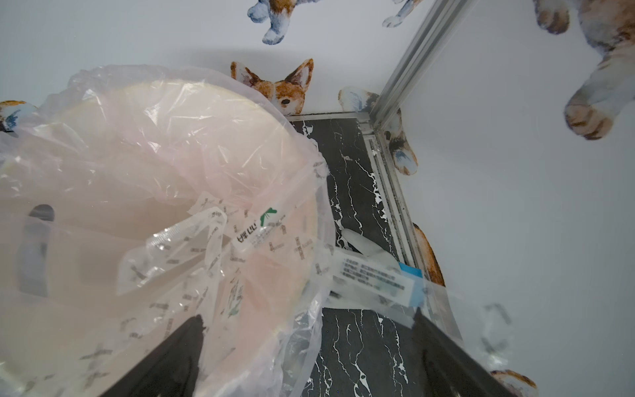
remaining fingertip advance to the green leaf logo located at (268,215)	7.2 centimetres
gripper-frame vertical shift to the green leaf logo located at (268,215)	1.0 centimetres up
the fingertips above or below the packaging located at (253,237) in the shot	below
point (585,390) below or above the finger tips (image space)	below
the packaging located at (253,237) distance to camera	15.4 centimetres
